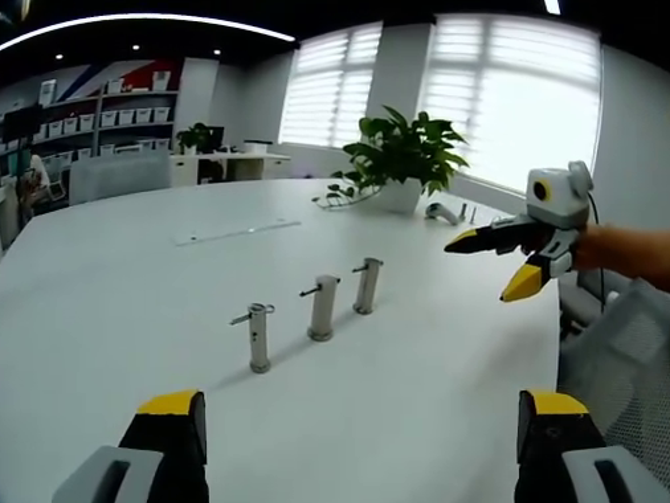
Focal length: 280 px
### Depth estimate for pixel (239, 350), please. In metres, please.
around 0.239 m

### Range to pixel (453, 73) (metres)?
around 2.077 m

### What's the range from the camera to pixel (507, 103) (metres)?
around 1.793 m

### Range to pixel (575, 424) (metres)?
around 0.053 m

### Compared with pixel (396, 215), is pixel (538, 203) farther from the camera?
nope

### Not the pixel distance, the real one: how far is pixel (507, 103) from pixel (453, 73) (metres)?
around 0.618 m

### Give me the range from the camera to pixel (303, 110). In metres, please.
around 3.634 m

